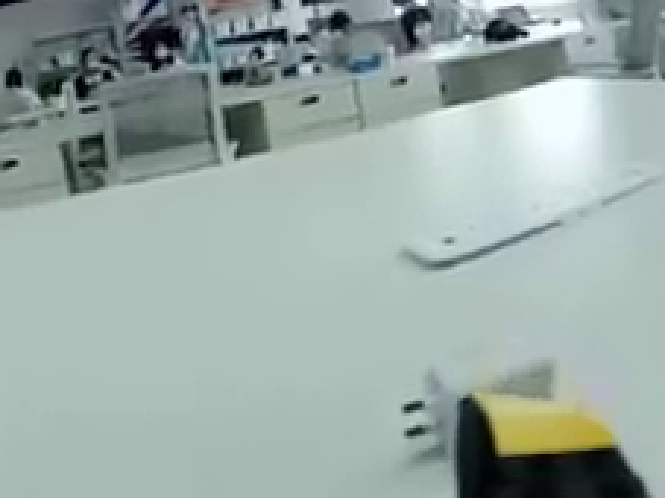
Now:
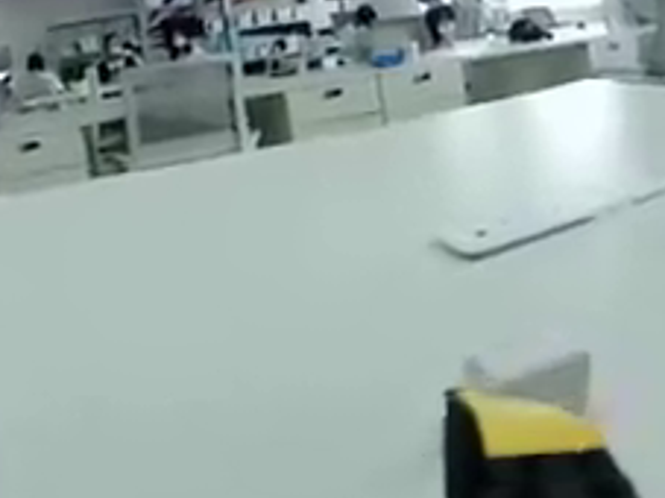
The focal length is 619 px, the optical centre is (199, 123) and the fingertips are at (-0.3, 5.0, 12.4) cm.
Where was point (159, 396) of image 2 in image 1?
[134, 413]
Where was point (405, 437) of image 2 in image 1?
[382, 446]
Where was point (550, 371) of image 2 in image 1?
[519, 378]
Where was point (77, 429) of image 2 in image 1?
[55, 445]
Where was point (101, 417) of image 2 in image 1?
[78, 433]
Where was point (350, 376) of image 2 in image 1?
[319, 388]
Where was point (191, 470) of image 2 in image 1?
[166, 484]
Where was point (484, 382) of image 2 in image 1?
[458, 388]
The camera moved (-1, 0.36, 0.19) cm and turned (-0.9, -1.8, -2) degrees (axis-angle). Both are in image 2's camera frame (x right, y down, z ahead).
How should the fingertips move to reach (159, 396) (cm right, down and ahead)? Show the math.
Match in image 1: (134, 413)
Lens distortion: too large to triangulate
Estimated depth ≈ 31.1 cm
Right of the camera ≈ -2.2 cm
Down from the camera ≈ 14.8 cm
Offset = (right, down, depth) - fingertips = (-2.2, 14.8, 31.1) - (-0.3, 5.0, 12.4) = (-1.9, 9.8, 18.7) cm
Would the fingertips close on that exact spot? no
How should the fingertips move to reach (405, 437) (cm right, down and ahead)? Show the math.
Match in image 1: (382, 446)
Lens distortion: too large to triangulate
Estimated depth ≈ 23.5 cm
Right of the camera ≈ 9.0 cm
Down from the camera ≈ 13.8 cm
Offset = (right, down, depth) - fingertips = (9.0, 13.8, 23.5) - (-0.3, 5.0, 12.4) = (9.3, 8.8, 11.1) cm
Would the fingertips close on that exact spot? no
